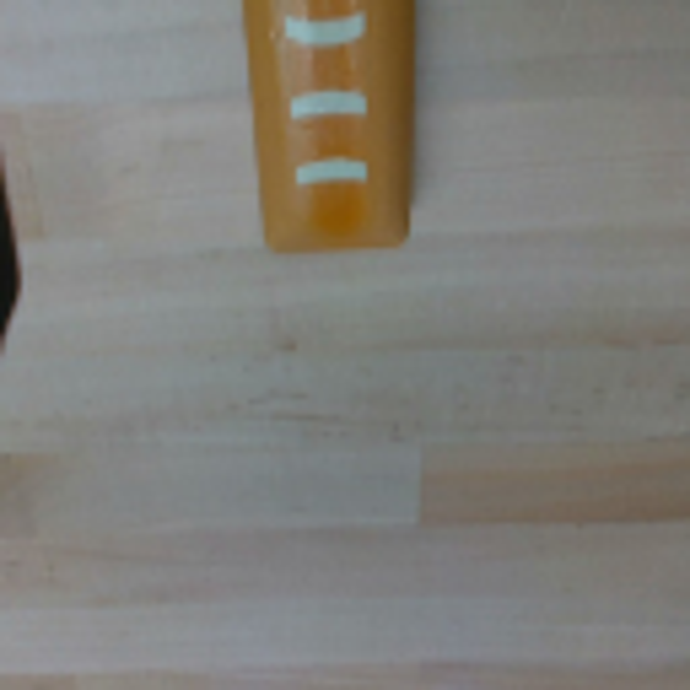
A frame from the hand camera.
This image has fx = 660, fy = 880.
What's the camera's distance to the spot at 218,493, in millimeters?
About 285 mm.
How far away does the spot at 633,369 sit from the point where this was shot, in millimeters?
It's about 258 mm away.
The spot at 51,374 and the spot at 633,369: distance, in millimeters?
It's about 223 mm.
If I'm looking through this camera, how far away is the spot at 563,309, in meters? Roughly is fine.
The spot at 563,309 sits about 0.25 m away.
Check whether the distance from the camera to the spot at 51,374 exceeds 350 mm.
No
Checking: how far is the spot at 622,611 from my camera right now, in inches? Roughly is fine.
It's about 13 in away.
